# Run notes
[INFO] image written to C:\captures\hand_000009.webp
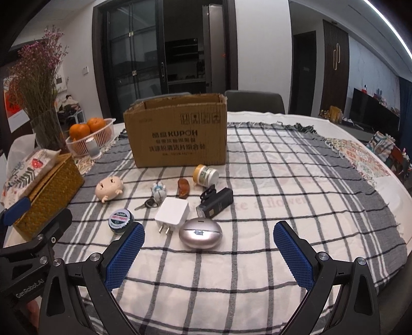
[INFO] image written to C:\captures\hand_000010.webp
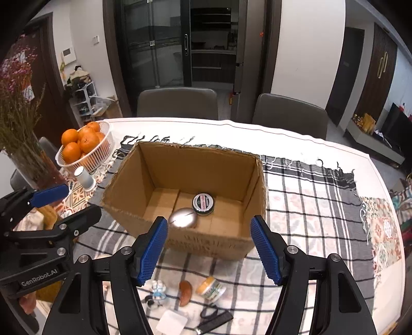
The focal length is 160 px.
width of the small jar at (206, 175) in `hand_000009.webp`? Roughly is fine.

52 millimetres

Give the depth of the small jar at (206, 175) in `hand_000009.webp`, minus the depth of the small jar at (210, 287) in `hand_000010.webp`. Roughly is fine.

80 millimetres

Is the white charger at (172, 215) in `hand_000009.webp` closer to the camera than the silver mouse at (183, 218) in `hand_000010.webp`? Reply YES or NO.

YES

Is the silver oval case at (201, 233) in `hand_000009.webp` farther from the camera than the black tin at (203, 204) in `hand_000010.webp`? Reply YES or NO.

NO

